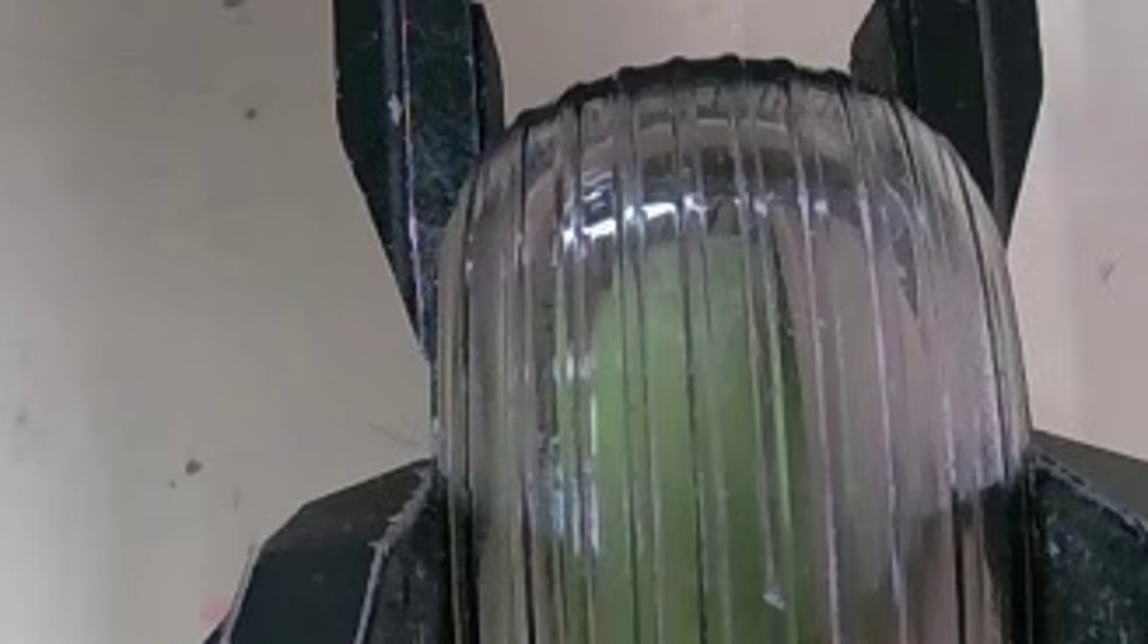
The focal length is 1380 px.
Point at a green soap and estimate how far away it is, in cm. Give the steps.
Pixel: (680, 407)
Endpoints: (583, 539), (810, 516)
Size in pixels = √((810 − 583)² + (539 − 516)²) = 228 px
Physical size ≈ 1.4 cm
Depth = focal length × physical size ÷ size in pixels = 1380 × 1.4 ÷ 228 = 8.5 cm
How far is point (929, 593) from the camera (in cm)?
8.7
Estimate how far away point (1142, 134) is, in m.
0.203
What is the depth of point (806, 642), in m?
0.085
